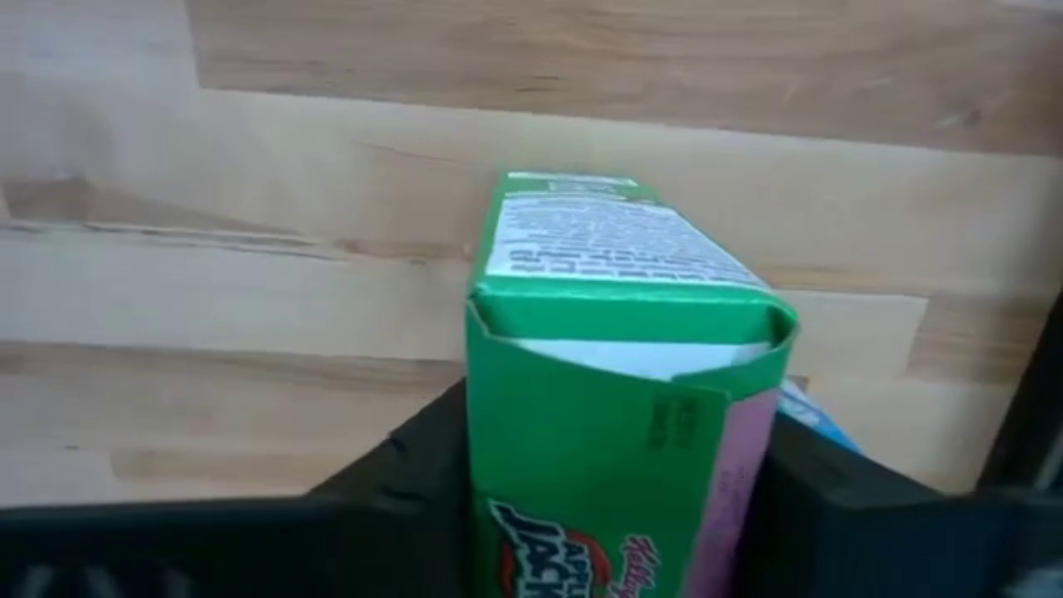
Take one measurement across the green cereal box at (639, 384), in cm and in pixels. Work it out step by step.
Real size ≈ 3.7 cm
Edges: (467, 384), (779, 384)
Size in the image = 779 - 467 = 312 px
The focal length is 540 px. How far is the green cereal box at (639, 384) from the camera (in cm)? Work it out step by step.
Depth = focal length · real size / size in the image = 540 · 3.7 / 312 = 6.4 cm
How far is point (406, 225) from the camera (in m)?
0.18
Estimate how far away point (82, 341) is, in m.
0.19
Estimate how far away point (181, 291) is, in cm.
18.3
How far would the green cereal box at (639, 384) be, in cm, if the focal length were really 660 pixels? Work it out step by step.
Depth = focal length · real size / size in the image = 660 · 3.7 / 312 = 7.8 cm
